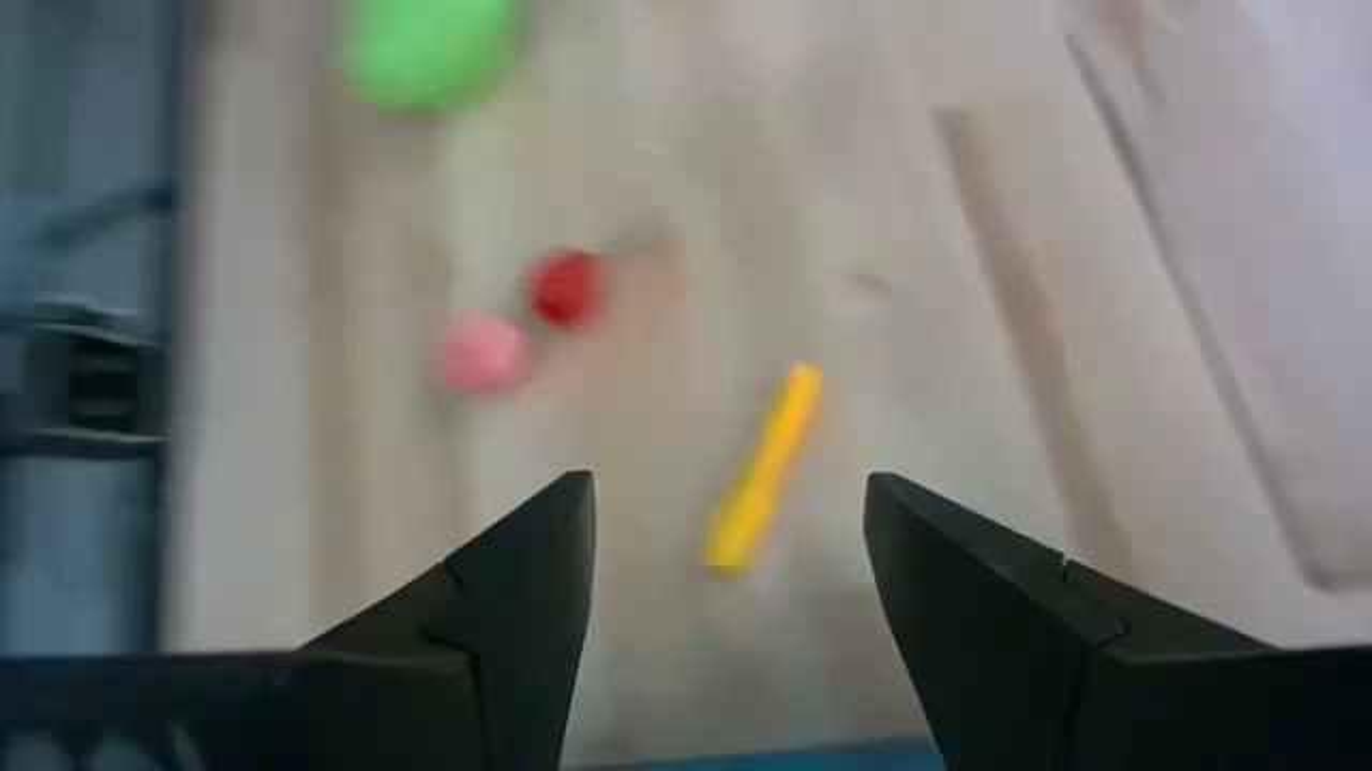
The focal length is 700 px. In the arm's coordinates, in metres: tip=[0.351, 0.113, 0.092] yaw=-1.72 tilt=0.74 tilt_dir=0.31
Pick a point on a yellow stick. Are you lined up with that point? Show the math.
Yellow stick: pixel (764, 465)
Going straight down, the gripper lands at: (846, 541)
Error right in the image ~ -0.020 m
Error up in the image ~ 0.021 m
Image right, in the arm's axes = (cos(yaw), sin(yaw)) = (cos(-1.72), sin(-1.72)) = (-0.149, -0.989)
Image up, in the arm's axes = (-sin(yaw), cos(yaw)) = (0.989, -0.149)
Move = error right * image right + error up * image up = -0.020 * (-0.149, -0.989) + 0.021 * (0.989, -0.149) = (0.024, 0.017) m
New position = tip + move = (0.351, 0.113) + (0.024, 0.017) = (0.375, 0.130) m
Distance to move = sqrt(0.024**2 + 0.017**2) = 0.029 m
Lined up (within 0.02 m)? 0.029 >= 0.02, so no
